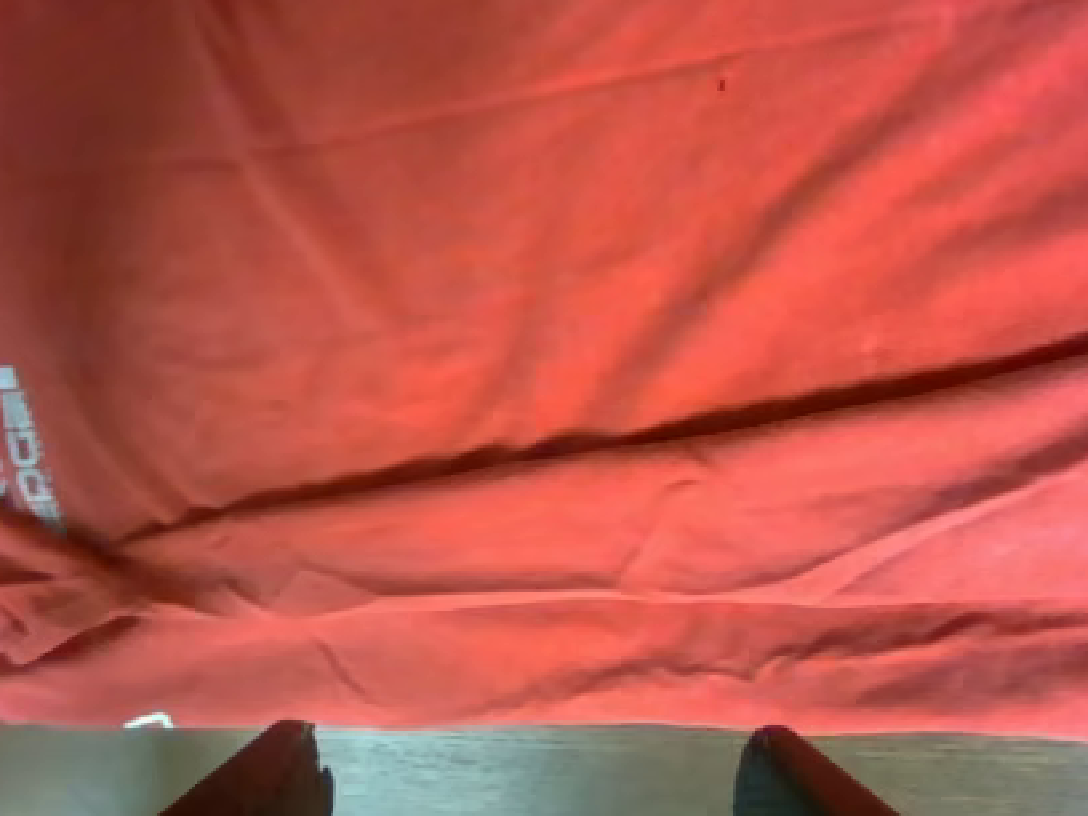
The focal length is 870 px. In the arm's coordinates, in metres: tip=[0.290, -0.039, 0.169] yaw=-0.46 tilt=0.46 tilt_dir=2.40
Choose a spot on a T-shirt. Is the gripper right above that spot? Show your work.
T-shirt: pixel (521, 348)
Going straight down, the gripper lands at: (797, 405)
Error right in the image ~ -0.089 m
Error up in the image ~ 0.008 m
Image right, in the arm's axes = (cos(yaw), sin(yaw)) = (cos(-0.46), sin(-0.46)) = (0.896, -0.444)
Image up, in the arm's axes = (-sin(yaw), cos(yaw)) = (0.444, 0.896)
Move = error right * image right + error up * image up = -0.089 * (0.896, -0.444) + 0.008 * (0.444, 0.896) = (-0.076, 0.047) m
New position = tip + move = (0.290, -0.039) + (-0.076, 0.047) = (0.214, 0.008) m
Distance to move = sqrt((-0.076)**2 + 0.047**2) = 0.089 m
Lined up (within 0.02 m)? 0.089 >= 0.02, so no
